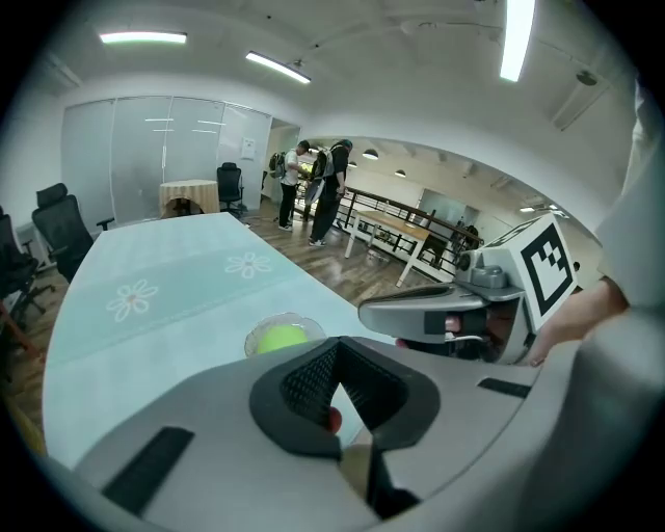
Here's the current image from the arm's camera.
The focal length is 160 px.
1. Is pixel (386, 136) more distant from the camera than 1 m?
yes
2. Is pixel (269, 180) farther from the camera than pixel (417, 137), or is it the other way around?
pixel (269, 180)
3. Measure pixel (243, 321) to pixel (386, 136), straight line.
about 3.57 m
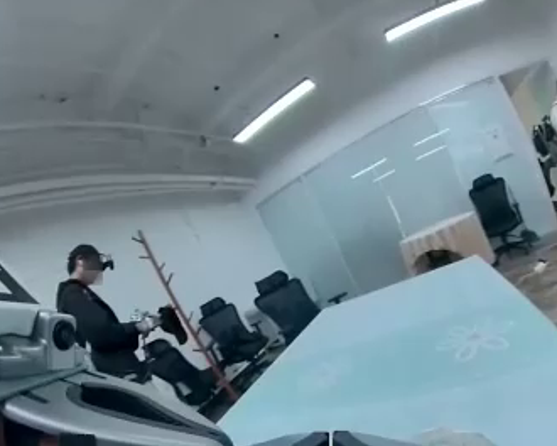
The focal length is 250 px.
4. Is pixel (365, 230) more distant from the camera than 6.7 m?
no
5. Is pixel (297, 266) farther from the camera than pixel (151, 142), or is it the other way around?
pixel (297, 266)
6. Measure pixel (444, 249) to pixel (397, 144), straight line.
about 1.80 m
